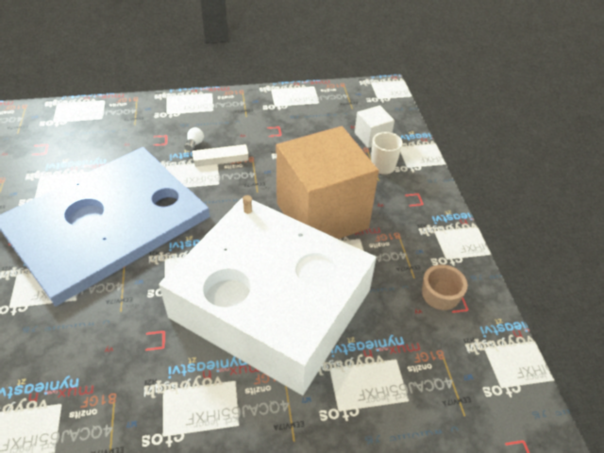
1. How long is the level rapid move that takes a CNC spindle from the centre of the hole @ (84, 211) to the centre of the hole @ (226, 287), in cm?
21.9 cm.
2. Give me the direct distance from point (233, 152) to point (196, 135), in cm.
5.6 cm.
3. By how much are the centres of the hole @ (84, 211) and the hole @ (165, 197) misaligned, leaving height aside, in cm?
9.0 cm.
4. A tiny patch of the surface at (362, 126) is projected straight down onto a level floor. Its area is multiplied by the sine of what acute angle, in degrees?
1°.
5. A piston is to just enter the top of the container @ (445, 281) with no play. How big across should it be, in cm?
3.5 cm.
